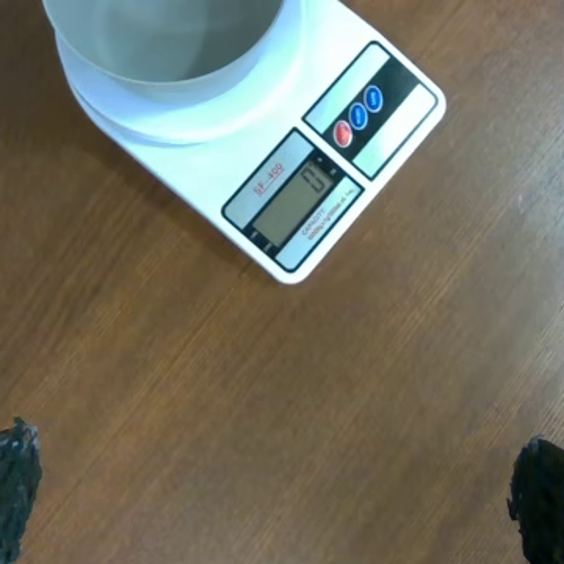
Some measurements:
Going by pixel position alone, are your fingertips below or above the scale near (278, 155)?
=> Below.
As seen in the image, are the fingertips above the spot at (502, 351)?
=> No.
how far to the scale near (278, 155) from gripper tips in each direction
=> Left: 0.4 centimeters, up: 0.9 centimeters, forward: 22.7 centimeters.
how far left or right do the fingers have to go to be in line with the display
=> Right: 0.9 centimeters.
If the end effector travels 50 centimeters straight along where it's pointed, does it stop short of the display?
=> No.
